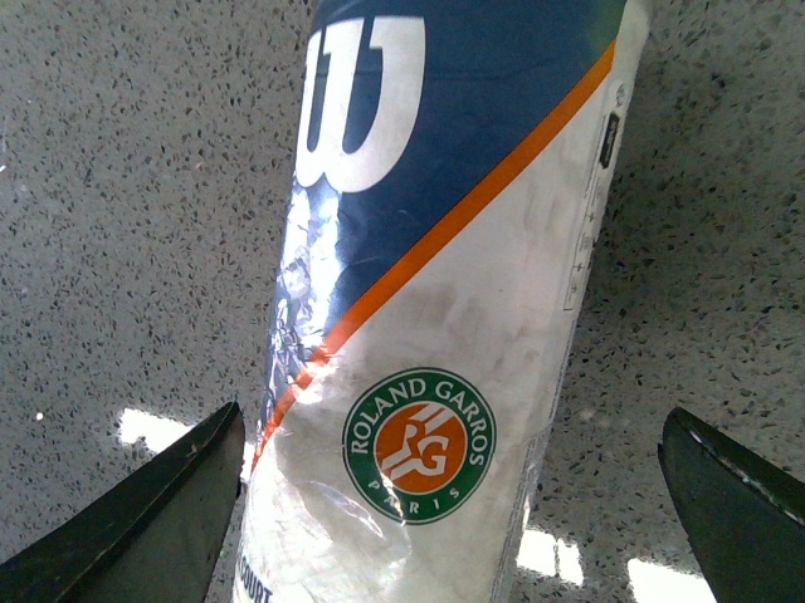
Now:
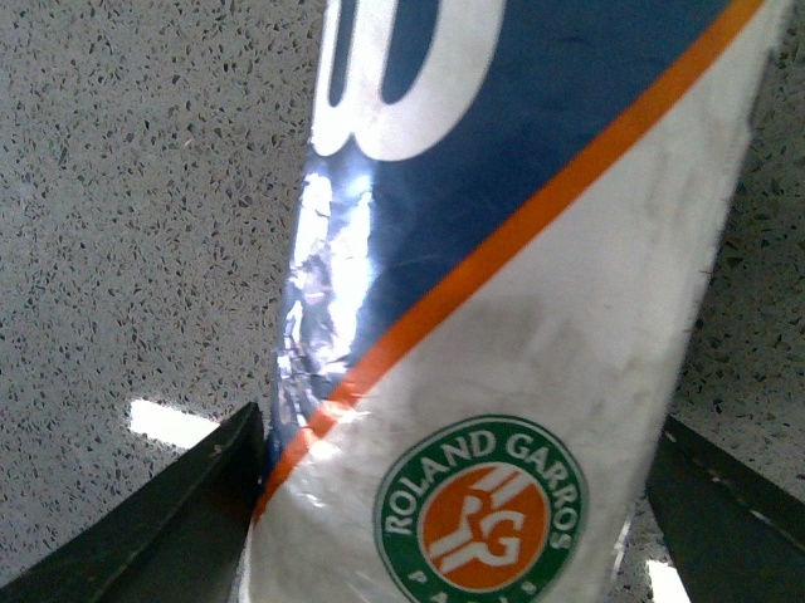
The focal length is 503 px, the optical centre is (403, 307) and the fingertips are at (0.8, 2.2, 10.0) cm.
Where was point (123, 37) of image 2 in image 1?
[143, 74]
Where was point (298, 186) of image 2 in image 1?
[287, 206]
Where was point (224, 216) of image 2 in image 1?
[230, 227]
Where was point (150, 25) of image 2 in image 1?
[166, 65]
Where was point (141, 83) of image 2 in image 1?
[158, 114]
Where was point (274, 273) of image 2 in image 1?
[274, 275]
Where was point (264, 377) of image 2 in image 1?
[265, 365]
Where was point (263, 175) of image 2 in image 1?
[264, 192]
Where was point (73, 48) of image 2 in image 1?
[98, 83]
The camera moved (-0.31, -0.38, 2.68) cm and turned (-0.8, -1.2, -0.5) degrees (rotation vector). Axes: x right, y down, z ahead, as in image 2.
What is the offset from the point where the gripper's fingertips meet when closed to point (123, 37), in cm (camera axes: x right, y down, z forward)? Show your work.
Same point in image 1: (143, 74)
Lens distortion: small
Without the rotation = (143, 74) rotated by (0.8, 1.2, 0.5) degrees = (157, 66)
Shift in x = 157 - 123 = 34 px
Pixels from centre = 157 - 403 = -246 px
Depth = (focal length * move right - pixels from centre * move ahead) / shift = (503 * (-0.31) - (-246) * 2.68) / 34 = (-155.93 - (-659.28)) / 34 = 503.35 / 34 = 14.8 cm
Right of the camera: about -8.3 cm
Down from the camera: about -8.1 cm
From the fingertips = (right, down, depth) - fingertips = (-8.3, -8.1, 14.8) - (0.8, 2.2, 10.0) = (-9.1, -10.3, 4.8) cm
Is that point where the fingertips would close? no
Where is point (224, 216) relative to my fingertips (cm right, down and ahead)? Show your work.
Same point in image 1: (230, 227)
Lens distortion: small
Without the rotation = (230, 227) rotated by (0.8, 1.2, 0.5) degrees = (242, 219)
Shift in x = 242 - 224 = 18 px
Pixels from centre = 242 - 403 = -161 px
Depth = (focal length * move right - pixels from centre * move ahead) / shift = (503 * (-0.31) - (-161) * 2.68) / 18 = (-155.93 - (-431.48)) / 18 = 275.55 / 18 = 15.3 cm
Right of the camera = (x - centre x) * depth / focal length = (224 - 403) * 15.3 / 503 = -5.4 cm
Down from the camera = (y - centre y) * depth / focal length = (216 - 307) * 15.3 / 503 = -2.8 cm
From the fingertips = (right, down, depth) - fingertips = (-5.4, -2.8, 15.3) - (0.8, 2.2, 10.0) = (-6.2, -5.0, 5.3) cm
Is that point where the fingertips would close? no
